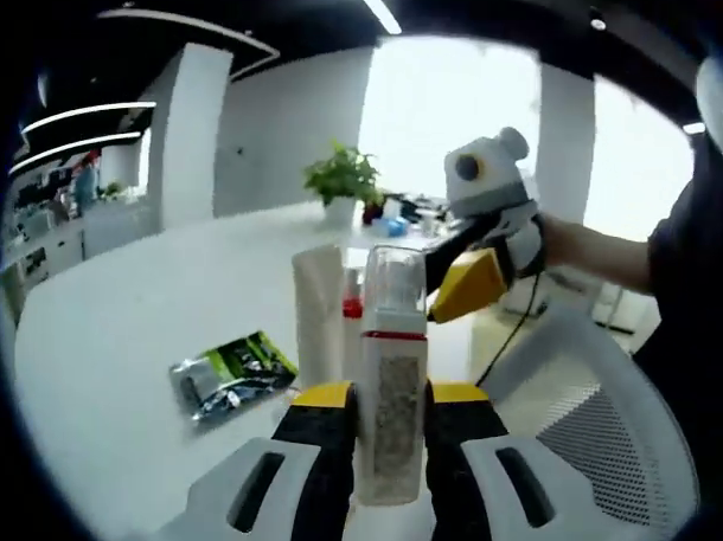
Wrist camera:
- pixel column 295, row 168 depth value (m): 2.6
- pixel column 221, row 176 depth estimate (m): 2.7
- more remote of pixel column 229, row 378 and pixel column 499, row 258: pixel column 229, row 378
- proximity winner pixel column 496, row 268 vs pixel column 552, row 153: pixel column 496, row 268
- pixel column 464, row 129 distance from pixel column 221, row 176 (m): 2.8
- pixel column 295, row 168–pixel column 496, row 268 distance (m): 2.8
